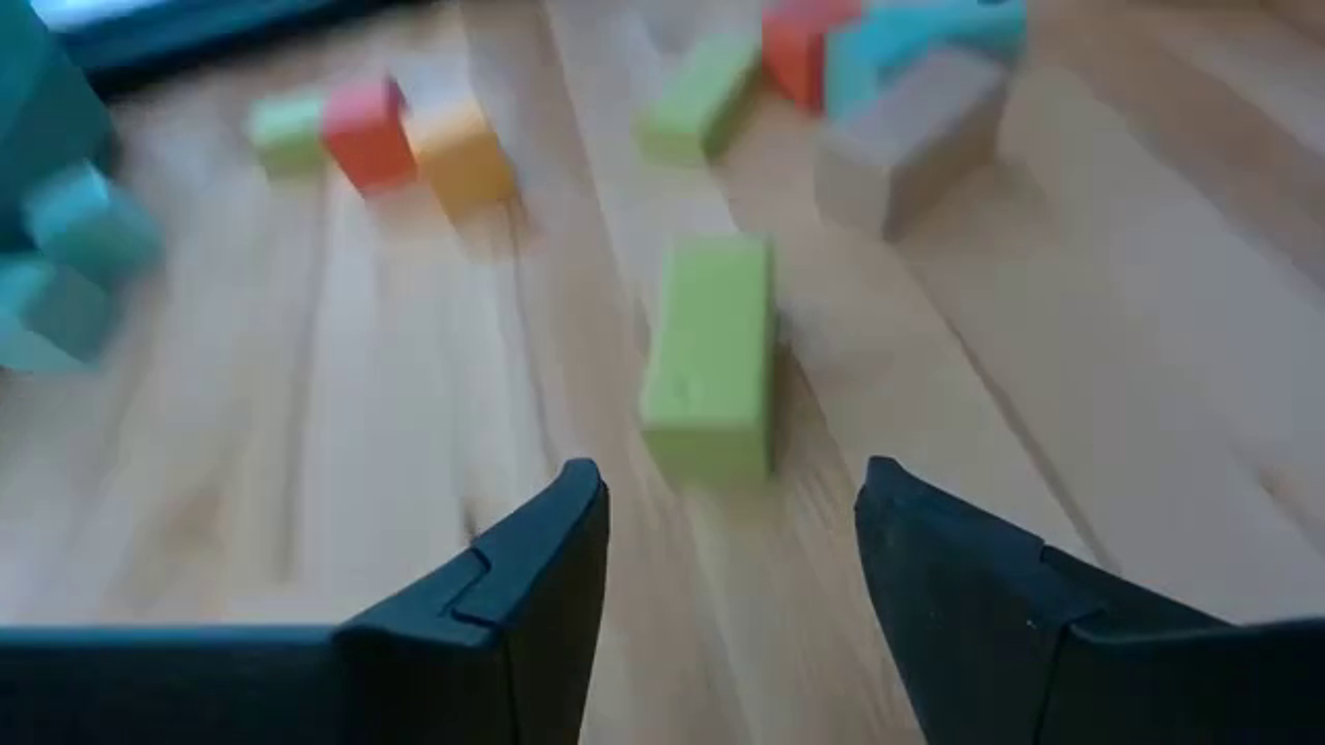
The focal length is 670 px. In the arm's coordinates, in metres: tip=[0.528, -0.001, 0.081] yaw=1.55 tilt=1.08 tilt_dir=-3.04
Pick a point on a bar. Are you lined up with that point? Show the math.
Bar: pixel (711, 371)
Going straight down, the gripper lands at: (772, 634)
Offset right in the image ~ -0.006 m
Offset up in the image ~ 0.052 m
Image right, in the arm's axes = (cos(yaw), sin(yaw)) = (cos(1.55), sin(1.55)) = (0.021, 1.000)
Image up, in the arm's axes = (-sin(yaw), cos(yaw)) = (-1.000, 0.021)
Move = offset right * image right + offset up * image up = -0.006 * (0.021, 1.000) + 0.052 * (-1.000, 0.021) = (-0.052, -0.005) m
Goal = tip + move = (0.528, -0.001) + (-0.052, -0.005) = (0.476, -0.006) m
Distance to move = sqrt((-0.052)**2 + (-0.005)**2) = 0.052 m
Lined up (within 0.02 m)? 0.052 >= 0.02, so no
